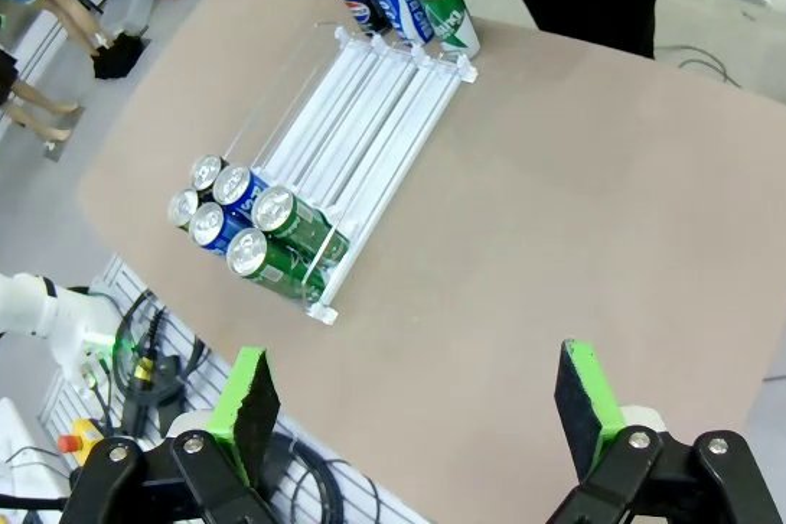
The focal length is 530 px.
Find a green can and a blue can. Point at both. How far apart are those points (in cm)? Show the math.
Green can: at (280, 214), depth ~ 52.7 cm
Blue can: at (214, 227), depth ~ 55.1 cm
Difference across the image ~ 8.7 cm
Depth difference = 55.1 - 52.7 = 2.4 cm
Distance = sqrt(difference across the image**2 + depth difference**2) = sqrt(8.7**2 + 2.4**2) = 9.0 cm
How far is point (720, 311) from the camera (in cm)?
47.2
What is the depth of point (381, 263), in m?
0.625
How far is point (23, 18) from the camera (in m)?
3.165
